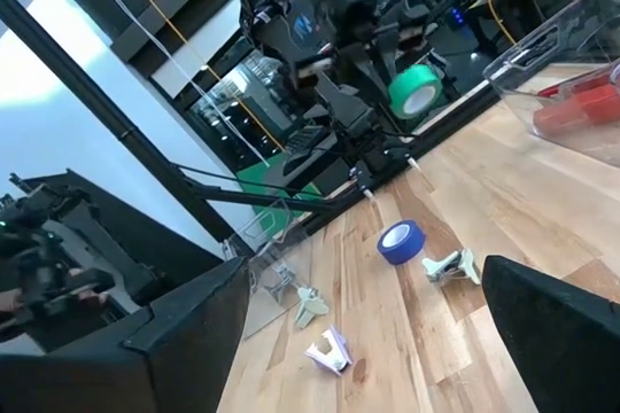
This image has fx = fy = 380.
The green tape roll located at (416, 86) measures 0.059 meters across.
